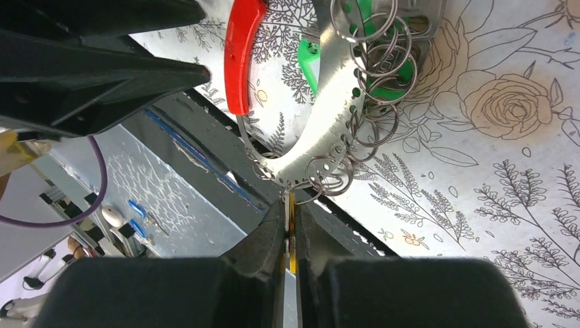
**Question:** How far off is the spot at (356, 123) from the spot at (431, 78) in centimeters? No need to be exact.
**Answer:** about 3 centimetres

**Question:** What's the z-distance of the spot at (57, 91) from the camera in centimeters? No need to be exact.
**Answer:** about 14 centimetres

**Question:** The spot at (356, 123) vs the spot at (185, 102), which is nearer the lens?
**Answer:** the spot at (356, 123)

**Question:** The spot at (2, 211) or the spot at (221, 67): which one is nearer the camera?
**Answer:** the spot at (221, 67)

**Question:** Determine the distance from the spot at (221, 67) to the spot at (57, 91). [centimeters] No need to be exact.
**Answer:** about 9 centimetres

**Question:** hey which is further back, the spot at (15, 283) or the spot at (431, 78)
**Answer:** the spot at (15, 283)

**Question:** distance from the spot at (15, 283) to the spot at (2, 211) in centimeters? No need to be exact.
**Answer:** about 88 centimetres

